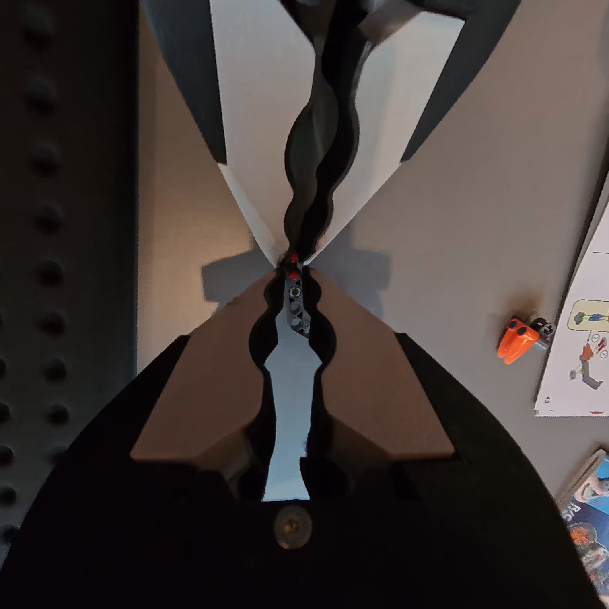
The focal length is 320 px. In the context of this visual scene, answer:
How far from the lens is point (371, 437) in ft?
0.22

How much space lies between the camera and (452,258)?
0.17m

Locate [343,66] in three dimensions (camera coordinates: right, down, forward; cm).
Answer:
(1.1, -7.0, 9.4)

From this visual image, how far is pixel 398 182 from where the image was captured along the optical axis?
0.16 meters

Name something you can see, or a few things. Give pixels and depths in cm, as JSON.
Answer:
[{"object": "red pin", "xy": [293, 274], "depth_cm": 15.3}]

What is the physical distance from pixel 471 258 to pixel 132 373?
186mm

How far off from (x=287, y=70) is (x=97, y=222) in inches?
3.86

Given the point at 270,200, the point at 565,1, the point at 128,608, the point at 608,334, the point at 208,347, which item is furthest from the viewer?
the point at 608,334

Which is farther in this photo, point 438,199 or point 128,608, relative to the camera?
point 438,199

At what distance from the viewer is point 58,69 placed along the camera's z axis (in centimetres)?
11.4

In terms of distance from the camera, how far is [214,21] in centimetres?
7.1

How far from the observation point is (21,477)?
0.486 ft

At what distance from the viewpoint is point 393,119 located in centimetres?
10.1

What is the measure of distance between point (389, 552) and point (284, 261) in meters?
0.12

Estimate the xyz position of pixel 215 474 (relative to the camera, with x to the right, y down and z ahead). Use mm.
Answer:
(-17, 32, 61)

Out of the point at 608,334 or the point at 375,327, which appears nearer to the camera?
the point at 375,327

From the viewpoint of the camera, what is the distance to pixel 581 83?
0.526 feet
